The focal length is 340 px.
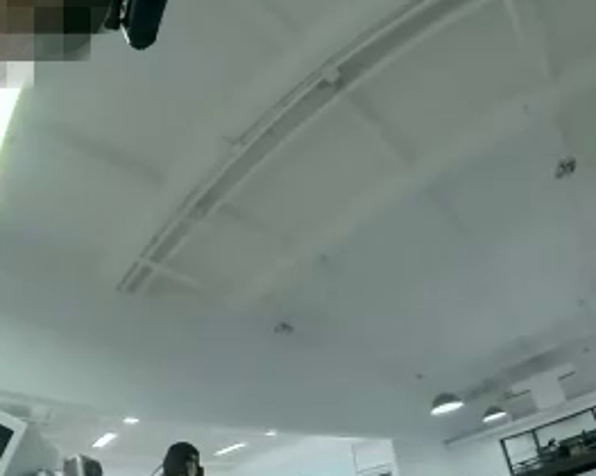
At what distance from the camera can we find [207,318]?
165.58 inches

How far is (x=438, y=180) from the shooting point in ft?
10.55

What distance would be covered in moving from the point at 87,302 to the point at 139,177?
159.4 centimetres

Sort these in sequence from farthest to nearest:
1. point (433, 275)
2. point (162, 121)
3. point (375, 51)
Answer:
point (433, 275) → point (162, 121) → point (375, 51)

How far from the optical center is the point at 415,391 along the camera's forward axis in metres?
5.77

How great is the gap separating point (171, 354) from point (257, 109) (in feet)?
9.15

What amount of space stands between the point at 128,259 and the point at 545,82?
4.10 m

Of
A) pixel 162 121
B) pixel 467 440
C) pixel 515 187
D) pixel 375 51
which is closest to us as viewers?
pixel 375 51

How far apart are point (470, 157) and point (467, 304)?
8.255 ft

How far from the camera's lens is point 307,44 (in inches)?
88.78

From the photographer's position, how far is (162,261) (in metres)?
3.47

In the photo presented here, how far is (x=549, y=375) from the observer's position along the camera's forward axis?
5.42 m

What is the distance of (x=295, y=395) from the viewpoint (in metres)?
4.44

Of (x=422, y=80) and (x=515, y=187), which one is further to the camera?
(x=515, y=187)

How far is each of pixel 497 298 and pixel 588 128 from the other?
9.050 ft

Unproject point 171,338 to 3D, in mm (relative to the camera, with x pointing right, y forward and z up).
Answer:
(-1497, 3900, -1090)

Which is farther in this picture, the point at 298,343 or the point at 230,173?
the point at 298,343

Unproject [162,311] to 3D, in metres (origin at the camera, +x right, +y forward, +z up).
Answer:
(-1.585, 3.953, -0.781)

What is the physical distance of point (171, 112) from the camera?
258.1 cm

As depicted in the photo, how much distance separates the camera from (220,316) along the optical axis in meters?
4.31

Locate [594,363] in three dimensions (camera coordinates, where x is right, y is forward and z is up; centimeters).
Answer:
(609.0, 509.9, -228.1)

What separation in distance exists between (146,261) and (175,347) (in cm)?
110.6

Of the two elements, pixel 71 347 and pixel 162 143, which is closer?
pixel 162 143
